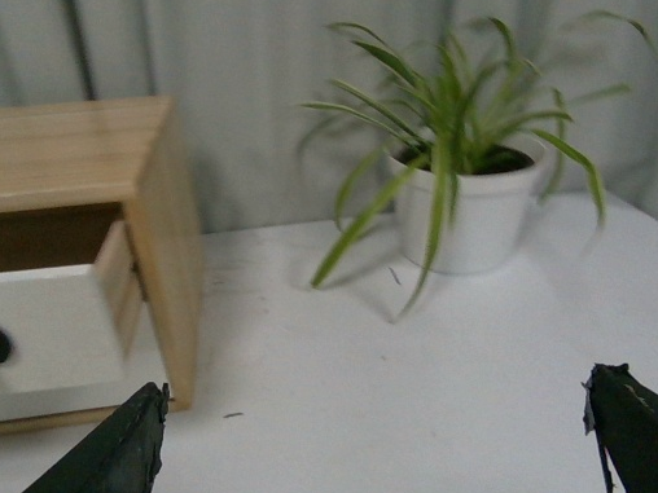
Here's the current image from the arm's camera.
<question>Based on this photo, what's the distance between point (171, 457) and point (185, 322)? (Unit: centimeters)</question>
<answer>approx. 11.5 centimeters</answer>
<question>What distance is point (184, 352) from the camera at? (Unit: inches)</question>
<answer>approx. 16.9 inches</answer>
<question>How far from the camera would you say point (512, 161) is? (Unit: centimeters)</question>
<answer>approx. 59.2 centimeters</answer>
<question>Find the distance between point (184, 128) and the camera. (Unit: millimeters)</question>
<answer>approx. 606 millimeters</answer>
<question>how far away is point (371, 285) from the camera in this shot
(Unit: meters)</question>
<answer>approx. 0.581 meters</answer>
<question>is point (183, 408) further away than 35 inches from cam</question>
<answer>no</answer>
